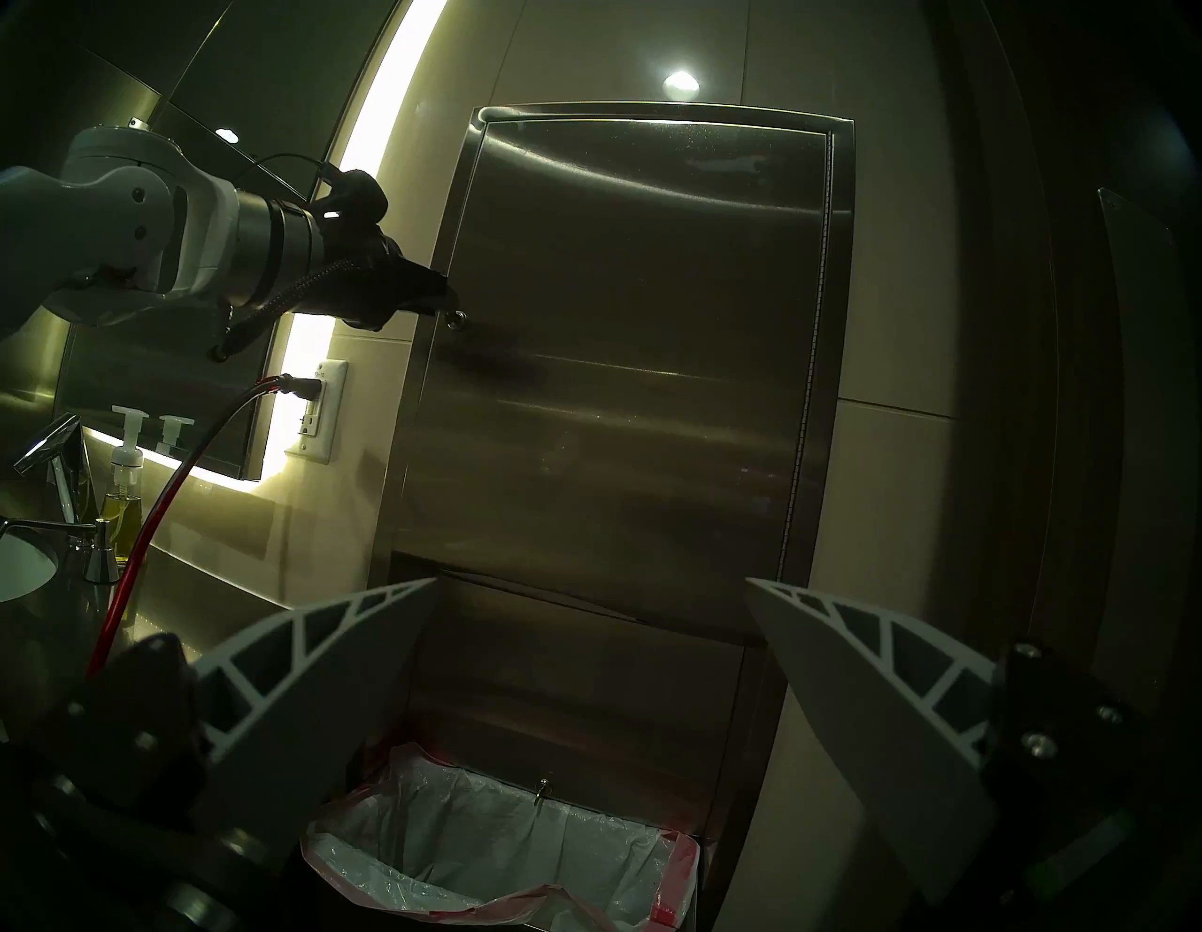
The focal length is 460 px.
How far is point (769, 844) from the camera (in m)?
0.403
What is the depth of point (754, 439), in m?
0.411
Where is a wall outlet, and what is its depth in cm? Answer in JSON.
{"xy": [319, 422], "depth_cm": 50.6}
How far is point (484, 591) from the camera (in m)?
0.462
